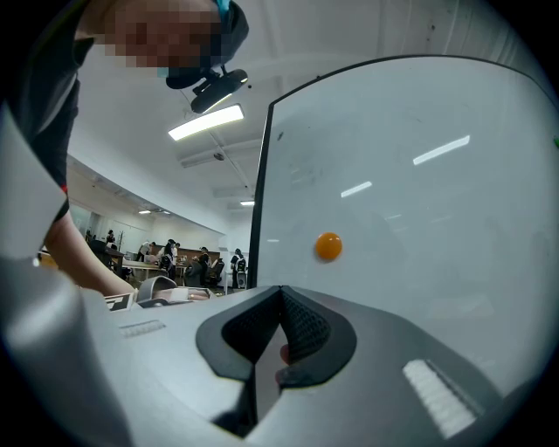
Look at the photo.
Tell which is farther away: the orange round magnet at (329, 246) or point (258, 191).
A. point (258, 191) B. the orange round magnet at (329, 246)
A
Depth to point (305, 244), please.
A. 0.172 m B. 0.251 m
A
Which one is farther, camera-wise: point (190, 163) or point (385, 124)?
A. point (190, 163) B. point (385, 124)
A
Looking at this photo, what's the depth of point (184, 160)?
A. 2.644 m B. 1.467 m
A
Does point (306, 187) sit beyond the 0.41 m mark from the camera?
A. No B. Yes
A
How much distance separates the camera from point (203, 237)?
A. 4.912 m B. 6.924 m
A
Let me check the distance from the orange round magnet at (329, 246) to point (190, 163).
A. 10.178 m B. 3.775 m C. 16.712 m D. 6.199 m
B
